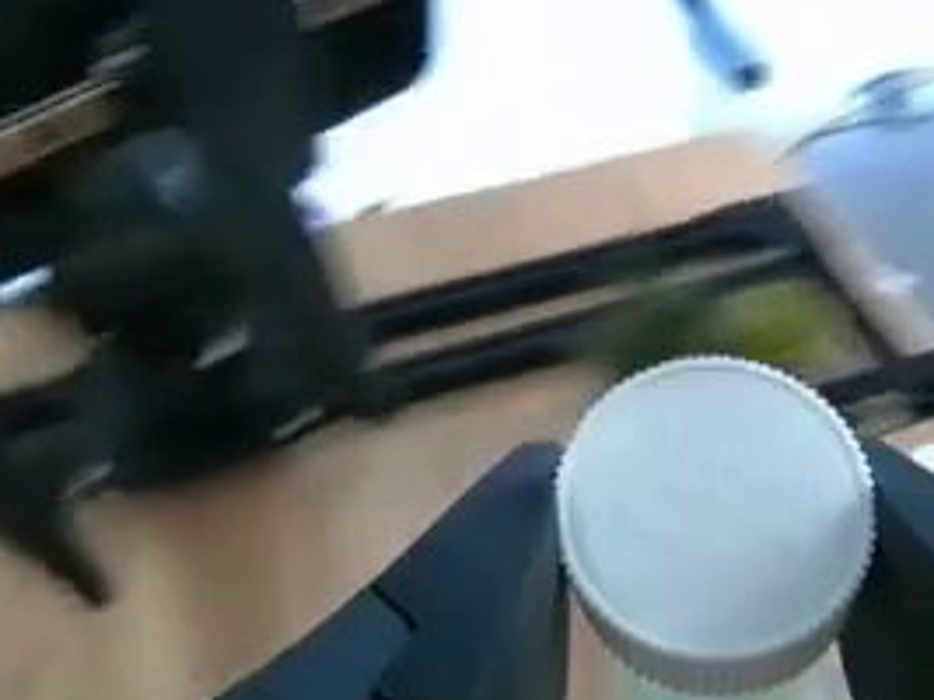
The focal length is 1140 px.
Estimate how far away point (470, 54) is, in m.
2.616
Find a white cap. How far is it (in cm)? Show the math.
Location: (715, 519)
Edges: (715, 358), (715, 694)
Span in pixels = 694 - 358 = 336 px
Physical span ≈ 2.7 cm
Distance = focal length × physical span / span in pixels = 1140 × 2.7 / 336 = 9.2 cm
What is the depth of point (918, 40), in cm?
259.2
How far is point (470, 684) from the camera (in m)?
0.062
